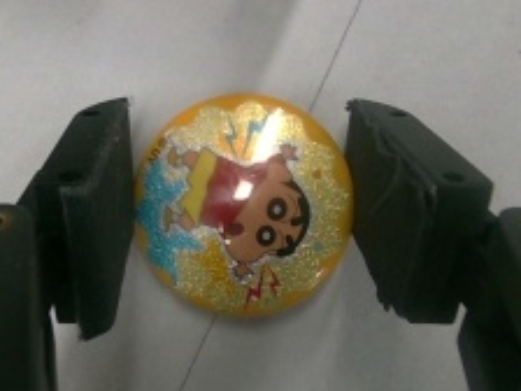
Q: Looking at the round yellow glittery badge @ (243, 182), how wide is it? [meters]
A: Probably around 0.040 m.
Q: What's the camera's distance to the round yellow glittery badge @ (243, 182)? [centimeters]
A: It's roughly 9.1 cm from the lens.
